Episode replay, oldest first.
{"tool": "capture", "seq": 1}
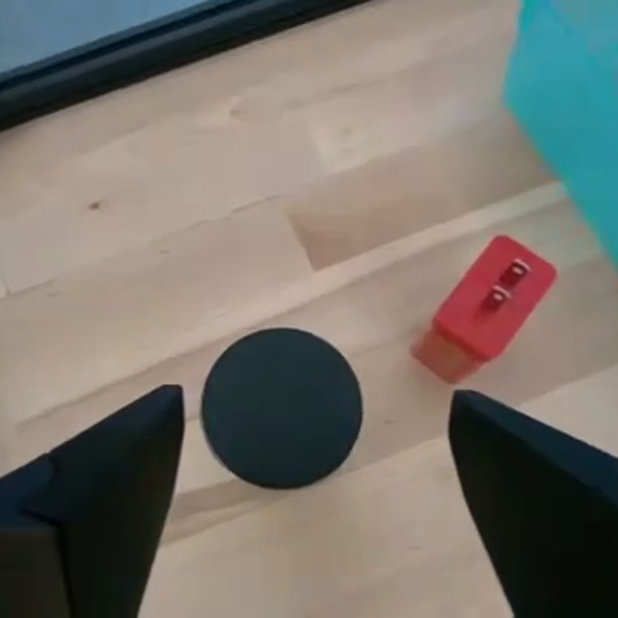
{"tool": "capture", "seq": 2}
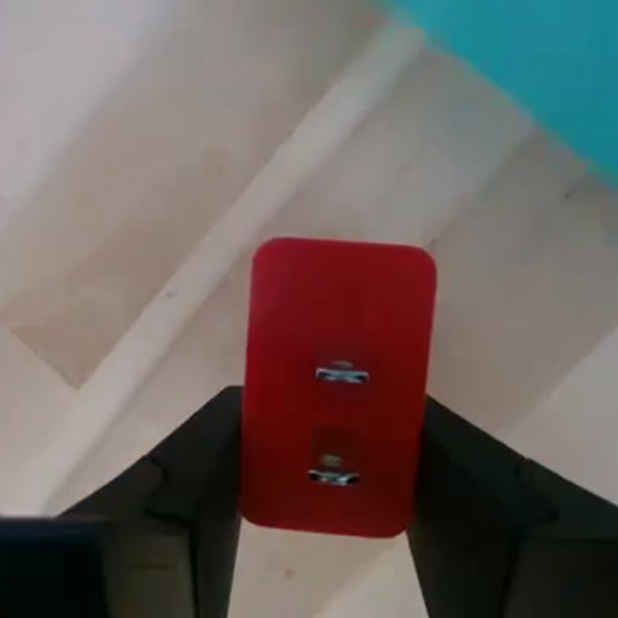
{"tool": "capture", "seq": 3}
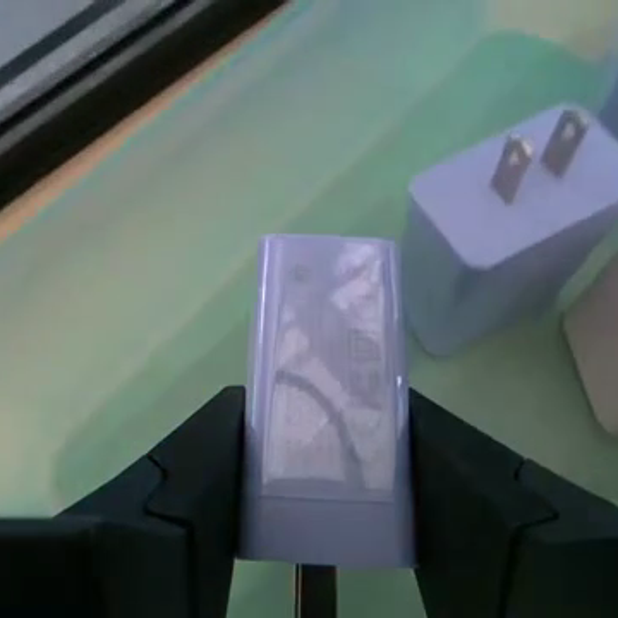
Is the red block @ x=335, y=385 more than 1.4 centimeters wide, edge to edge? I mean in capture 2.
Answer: yep
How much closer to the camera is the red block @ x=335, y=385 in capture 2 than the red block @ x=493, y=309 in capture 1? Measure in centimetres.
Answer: 12.5 centimeters
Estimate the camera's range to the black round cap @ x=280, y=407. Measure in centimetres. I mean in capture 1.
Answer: 15.9 centimeters
